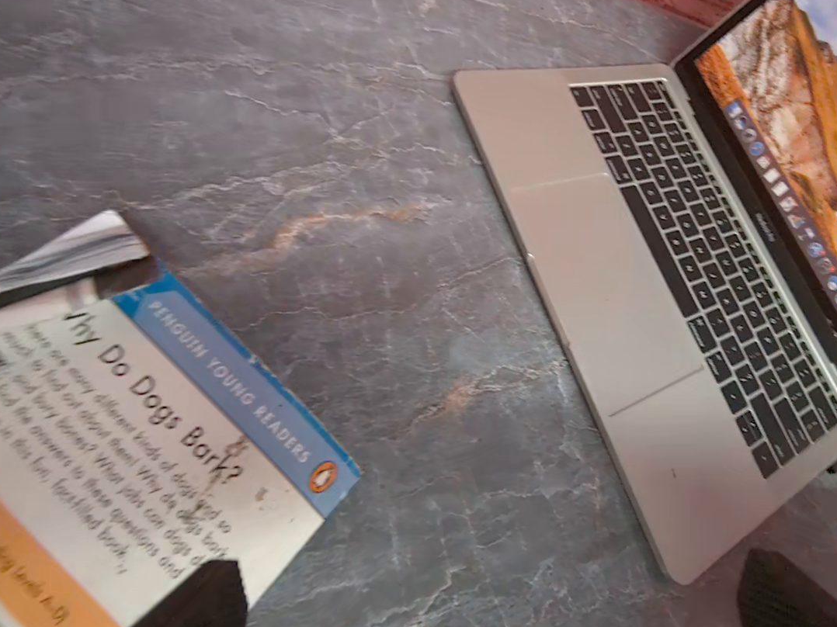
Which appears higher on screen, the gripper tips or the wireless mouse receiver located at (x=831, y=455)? In the 2D image, the wireless mouse receiver located at (x=831, y=455) appears higher than the gripper tips.
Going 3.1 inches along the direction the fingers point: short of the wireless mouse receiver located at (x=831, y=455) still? yes
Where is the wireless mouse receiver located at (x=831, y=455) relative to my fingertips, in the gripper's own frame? It's 8.7 inches right, 6.2 inches down and 7.6 inches forward.
